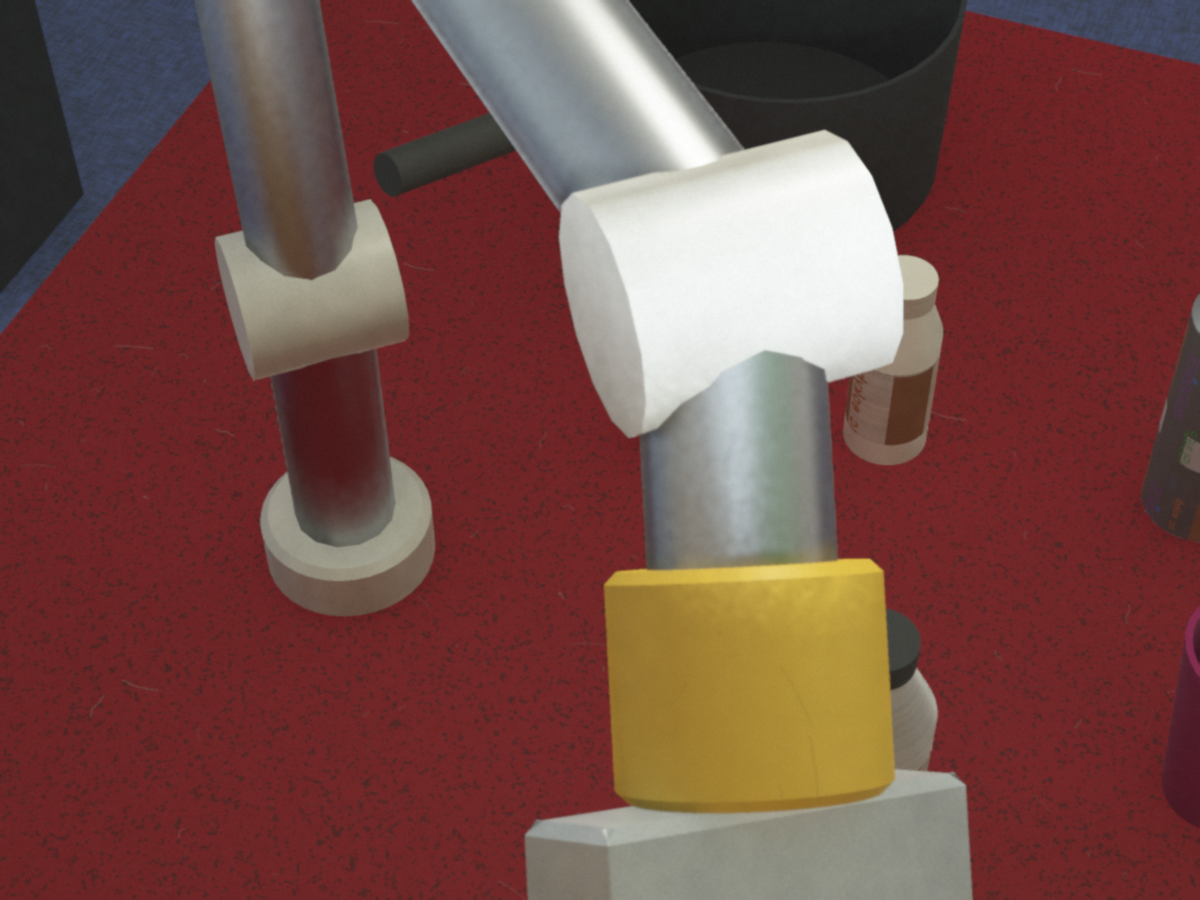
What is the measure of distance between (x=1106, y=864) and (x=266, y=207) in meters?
0.451

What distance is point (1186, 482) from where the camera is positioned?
39.32 inches

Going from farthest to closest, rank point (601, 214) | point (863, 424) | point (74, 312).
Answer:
point (74, 312) → point (863, 424) → point (601, 214)

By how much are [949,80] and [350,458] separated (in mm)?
411

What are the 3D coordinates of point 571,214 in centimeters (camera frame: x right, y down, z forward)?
(-0.7, -5.8, 52.0)

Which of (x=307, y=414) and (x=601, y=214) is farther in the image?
(x=307, y=414)

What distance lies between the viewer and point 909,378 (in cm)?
101.7

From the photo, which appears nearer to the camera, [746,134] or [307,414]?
[307,414]

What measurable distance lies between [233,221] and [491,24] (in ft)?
2.159

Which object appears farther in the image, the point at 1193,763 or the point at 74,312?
the point at 74,312

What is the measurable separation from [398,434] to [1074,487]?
1.119ft

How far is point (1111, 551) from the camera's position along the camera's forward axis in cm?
102.7

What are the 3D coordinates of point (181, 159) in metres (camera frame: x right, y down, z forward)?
(-0.242, -0.168, 1.223)

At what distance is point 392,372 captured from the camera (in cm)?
111.0

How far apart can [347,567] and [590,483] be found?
142 millimetres

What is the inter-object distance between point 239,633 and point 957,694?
1.102ft

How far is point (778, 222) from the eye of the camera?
500mm

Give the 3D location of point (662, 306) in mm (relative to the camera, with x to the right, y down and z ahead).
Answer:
(14, -33, 491)

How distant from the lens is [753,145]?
43.21 inches

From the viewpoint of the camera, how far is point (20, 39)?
193.5cm

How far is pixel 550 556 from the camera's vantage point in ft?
3.370

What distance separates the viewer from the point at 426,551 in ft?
3.299

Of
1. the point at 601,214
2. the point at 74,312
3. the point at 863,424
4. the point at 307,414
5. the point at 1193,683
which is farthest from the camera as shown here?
the point at 74,312
